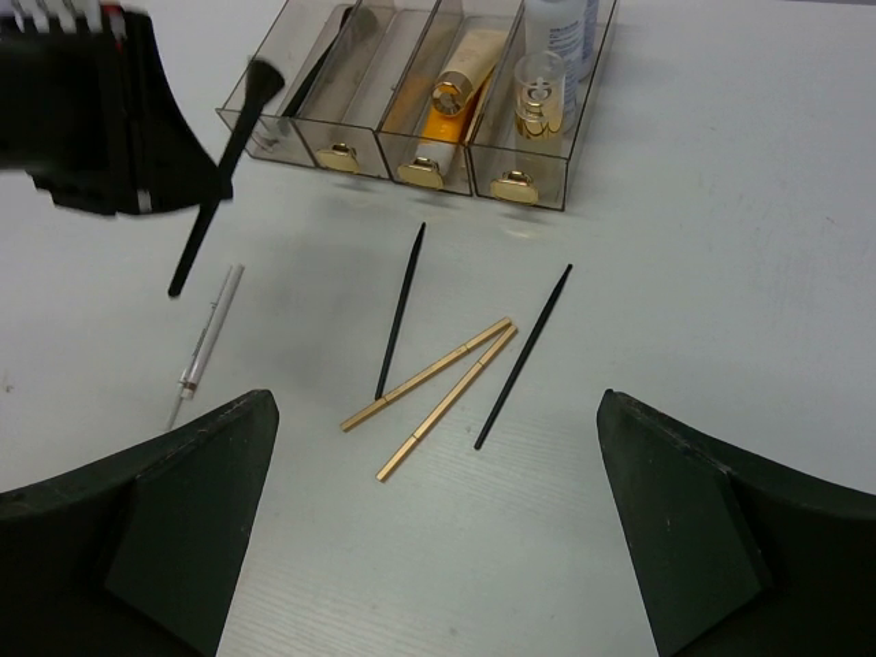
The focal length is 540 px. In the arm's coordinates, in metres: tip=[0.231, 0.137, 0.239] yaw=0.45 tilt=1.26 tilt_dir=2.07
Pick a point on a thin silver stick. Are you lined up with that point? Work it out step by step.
Thin silver stick: at (207, 344)
Where the gripper would land if lowered straight down: (496, 495)
Error right in the picture ≈ -0.239 m
Error up in the picture ≈ 0.126 m
Picture right, in the arm's axes = (cos(yaw), sin(yaw)) = (cos(0.45), sin(0.45)) = (0.900, 0.435)
Picture up, in the arm's axes = (-sin(yaw), cos(yaw)) = (-0.435, 0.900)
Move = error right × picture right + error up × picture up = -0.239 × (0.900, 0.435) + 0.126 × (-0.435, 0.900) = (-0.270, 0.009) m
New position = tip + move = (0.231, 0.137) + (-0.270, 0.009) = (-0.039, 0.146) m
Length of the move = √((-0.270)² + 0.009²) = 0.270 m
Lined up (within 0.02 m)? 0.270 ≥ 0.02, so no
